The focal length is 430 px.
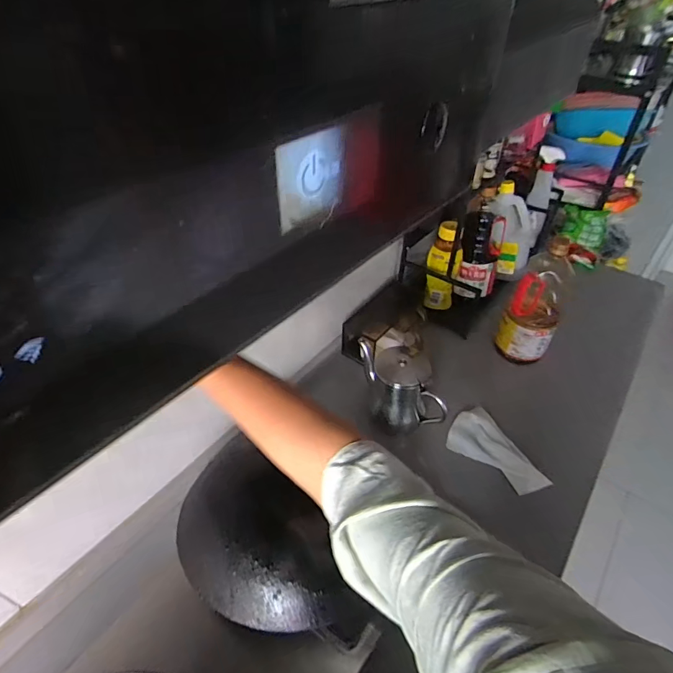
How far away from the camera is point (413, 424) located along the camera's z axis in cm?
81.7

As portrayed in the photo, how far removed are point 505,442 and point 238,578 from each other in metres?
0.530

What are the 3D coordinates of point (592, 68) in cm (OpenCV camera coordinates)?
(94.0, -98.4, 158.1)

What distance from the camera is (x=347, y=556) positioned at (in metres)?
0.361

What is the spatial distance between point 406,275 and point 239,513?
0.677m

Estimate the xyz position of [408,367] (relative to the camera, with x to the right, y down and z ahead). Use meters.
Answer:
(0.128, 0.055, 0.769)

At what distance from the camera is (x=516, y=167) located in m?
1.275

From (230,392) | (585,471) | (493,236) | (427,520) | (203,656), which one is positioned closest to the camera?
(427,520)

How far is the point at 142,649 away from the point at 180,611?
0.195 feet

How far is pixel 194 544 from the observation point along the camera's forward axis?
584 mm

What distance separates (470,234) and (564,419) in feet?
2.759

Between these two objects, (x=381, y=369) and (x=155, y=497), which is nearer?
(x=155, y=497)

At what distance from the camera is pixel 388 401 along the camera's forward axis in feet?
2.609

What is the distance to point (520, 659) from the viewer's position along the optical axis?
213 millimetres

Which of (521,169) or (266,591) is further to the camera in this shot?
(521,169)

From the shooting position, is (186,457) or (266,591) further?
(186,457)

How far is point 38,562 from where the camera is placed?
22.73 inches

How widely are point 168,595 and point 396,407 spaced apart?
463 millimetres

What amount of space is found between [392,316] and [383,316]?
0.024 metres

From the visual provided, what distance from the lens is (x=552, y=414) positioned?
1.477 metres

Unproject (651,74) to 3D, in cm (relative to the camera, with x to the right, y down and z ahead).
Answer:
(78.0, -64.8, 106.5)

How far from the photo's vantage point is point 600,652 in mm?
206

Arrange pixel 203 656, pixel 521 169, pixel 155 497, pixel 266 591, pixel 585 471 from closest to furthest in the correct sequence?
pixel 266 591 < pixel 203 656 < pixel 155 497 < pixel 521 169 < pixel 585 471
